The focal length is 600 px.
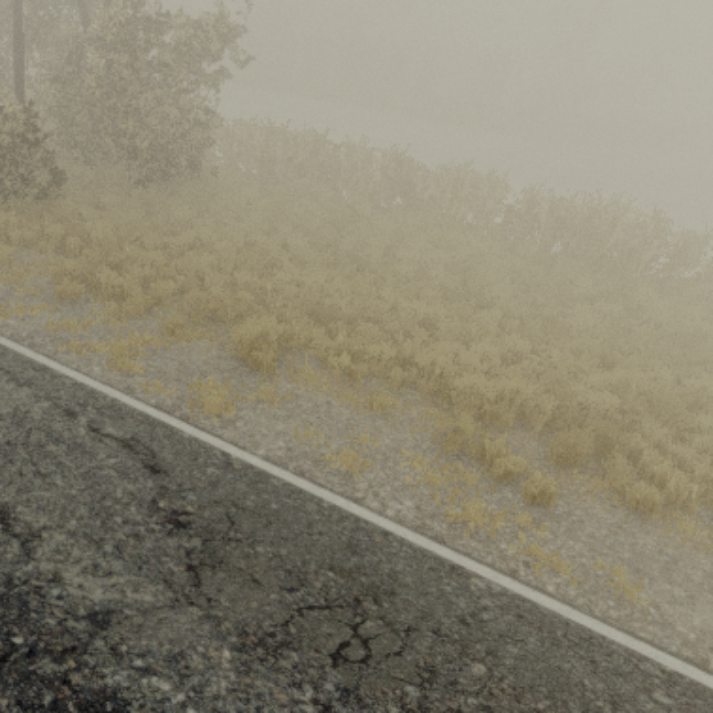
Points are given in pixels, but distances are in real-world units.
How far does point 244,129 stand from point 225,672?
67.8 ft

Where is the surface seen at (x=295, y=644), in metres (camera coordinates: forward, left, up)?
(4.94, 0.53, -2.40)

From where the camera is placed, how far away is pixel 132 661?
4451 mm

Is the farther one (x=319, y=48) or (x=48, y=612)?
(x=319, y=48)

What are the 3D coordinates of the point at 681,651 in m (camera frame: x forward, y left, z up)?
(6.08, -3.02, -2.80)

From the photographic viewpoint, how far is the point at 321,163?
68.1 ft

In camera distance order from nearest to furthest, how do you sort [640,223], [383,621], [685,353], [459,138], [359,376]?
[383,621] < [359,376] < [685,353] < [640,223] < [459,138]

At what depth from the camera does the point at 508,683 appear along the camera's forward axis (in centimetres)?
512

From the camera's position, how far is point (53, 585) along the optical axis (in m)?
4.87

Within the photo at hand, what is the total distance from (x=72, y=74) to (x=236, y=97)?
33492mm

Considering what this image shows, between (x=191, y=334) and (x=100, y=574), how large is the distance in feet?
17.5

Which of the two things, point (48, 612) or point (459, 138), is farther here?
point (459, 138)

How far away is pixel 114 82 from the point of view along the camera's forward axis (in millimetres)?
15258

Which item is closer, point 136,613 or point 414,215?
point 136,613

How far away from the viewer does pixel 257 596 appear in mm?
5279

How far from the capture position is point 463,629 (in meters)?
5.52

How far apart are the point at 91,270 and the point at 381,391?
5.92 metres

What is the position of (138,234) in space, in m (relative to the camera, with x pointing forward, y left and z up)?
(13.10, 4.93, 2.73)

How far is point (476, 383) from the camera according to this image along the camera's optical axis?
30.8 ft

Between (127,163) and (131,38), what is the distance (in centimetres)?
467

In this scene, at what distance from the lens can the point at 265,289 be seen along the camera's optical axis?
11.7m

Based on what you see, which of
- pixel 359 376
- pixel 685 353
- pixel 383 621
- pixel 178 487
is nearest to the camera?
pixel 383 621
